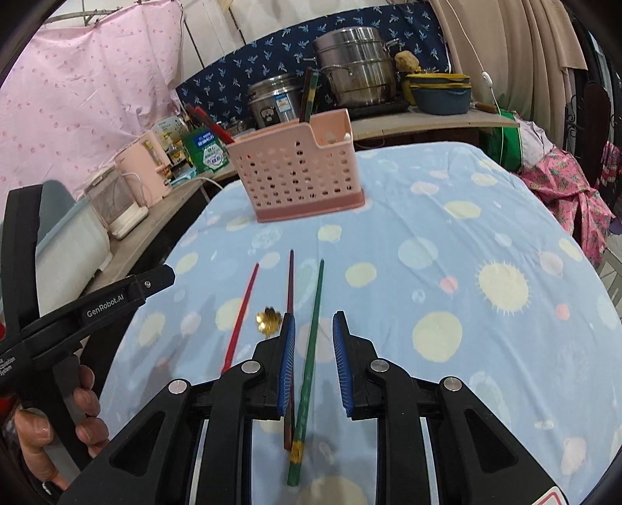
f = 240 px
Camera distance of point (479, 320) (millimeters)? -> 172 millimeters.
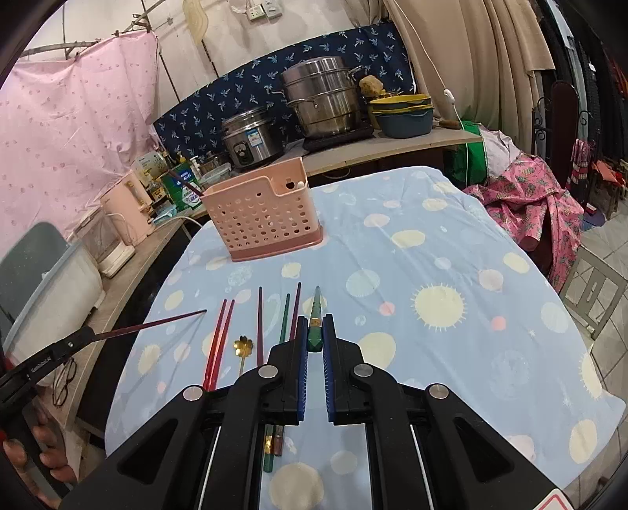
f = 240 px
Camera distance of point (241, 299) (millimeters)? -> 371 millimeters.
